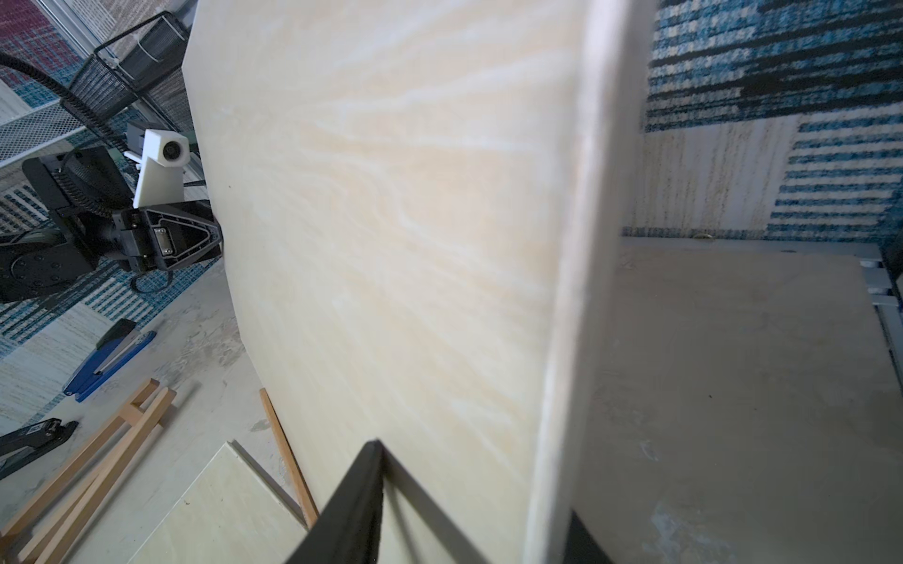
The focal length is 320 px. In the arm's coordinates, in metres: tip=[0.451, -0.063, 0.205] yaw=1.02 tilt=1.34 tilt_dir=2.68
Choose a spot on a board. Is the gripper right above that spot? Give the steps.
Board: at (415, 137)
Where the gripper would land: (448, 460)
Offset right in the image ≈ 0.022 m, ignoring height (the point only appears left of the landing spot because of the viewpoint)
Offset up in the image ≈ 0.016 m
Image right, in the arm's axes = (cos(yaw), sin(yaw)) = (cos(1.02), sin(1.02)) = (0.523, 0.852)
Image up, in the arm's axes = (-sin(yaw), cos(yaw)) = (-0.852, 0.523)
Move = offset right * image right + offset up * image up = 0.022 * (0.523, 0.852) + 0.016 * (-0.852, 0.523) = (-0.002, 0.027) m
Target = tip + move = (0.451, -0.063) + (-0.002, 0.027) = (0.449, -0.036) m
Length of the move = sqrt((-0.002)^2 + 0.027^2) = 0.027 m
Lined up (within 0.02 m)? 0.027 >= 0.02, so no
